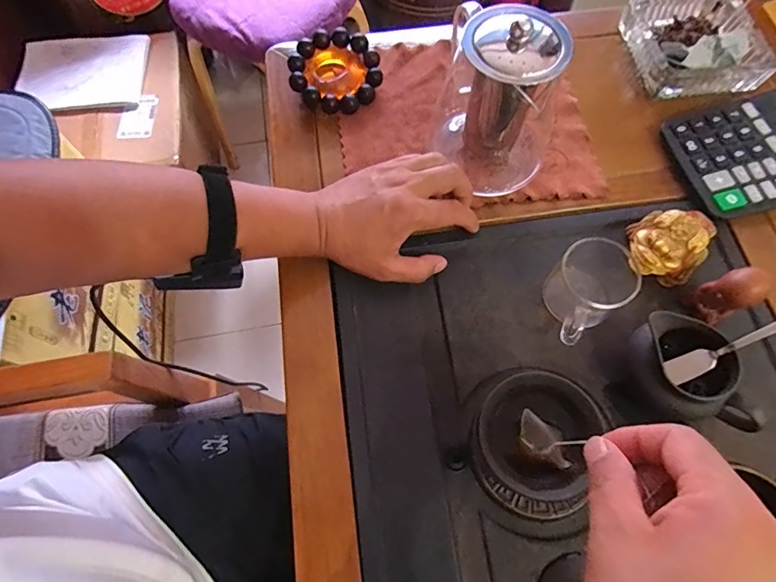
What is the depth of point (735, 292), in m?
0.344
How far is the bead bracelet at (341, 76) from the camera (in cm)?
46.8
